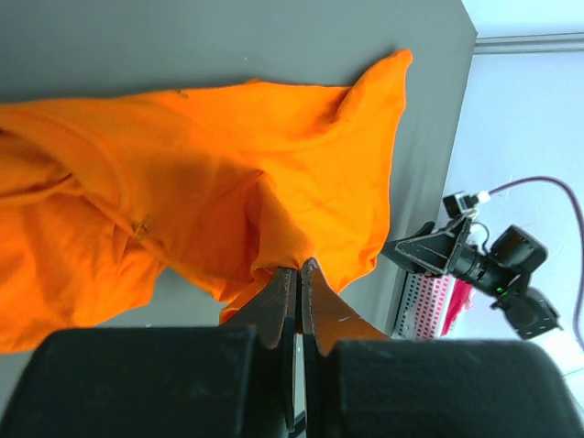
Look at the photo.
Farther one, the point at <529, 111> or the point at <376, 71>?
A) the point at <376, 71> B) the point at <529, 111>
B
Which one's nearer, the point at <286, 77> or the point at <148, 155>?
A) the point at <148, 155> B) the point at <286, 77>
A
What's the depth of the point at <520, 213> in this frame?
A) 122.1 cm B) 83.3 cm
B
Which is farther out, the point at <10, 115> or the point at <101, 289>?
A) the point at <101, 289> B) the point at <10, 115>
A
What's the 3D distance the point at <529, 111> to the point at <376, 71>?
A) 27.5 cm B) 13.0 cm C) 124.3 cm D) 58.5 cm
D
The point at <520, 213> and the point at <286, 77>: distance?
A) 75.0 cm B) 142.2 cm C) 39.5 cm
A
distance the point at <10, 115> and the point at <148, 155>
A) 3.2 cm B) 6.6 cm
B
